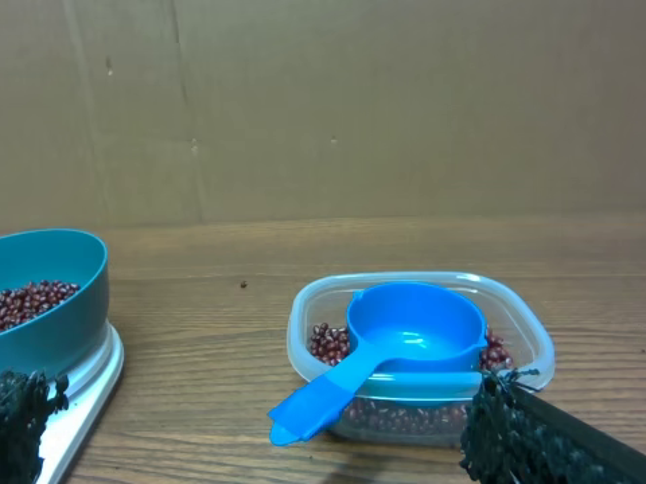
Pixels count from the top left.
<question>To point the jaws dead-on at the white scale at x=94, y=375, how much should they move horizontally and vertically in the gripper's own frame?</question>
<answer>left: 5.2 in, down: 6.5 in</answer>
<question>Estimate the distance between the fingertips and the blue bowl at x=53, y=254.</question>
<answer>about 13.9 in</answer>
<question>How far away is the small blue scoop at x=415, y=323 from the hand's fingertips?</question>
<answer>about 10.2 in</answer>
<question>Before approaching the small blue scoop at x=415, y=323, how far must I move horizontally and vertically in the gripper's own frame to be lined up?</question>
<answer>right: 4.4 in, down: 4.7 in</answer>
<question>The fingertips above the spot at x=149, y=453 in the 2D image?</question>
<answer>yes</answer>
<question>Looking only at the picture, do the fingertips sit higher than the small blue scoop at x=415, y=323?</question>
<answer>no</answer>
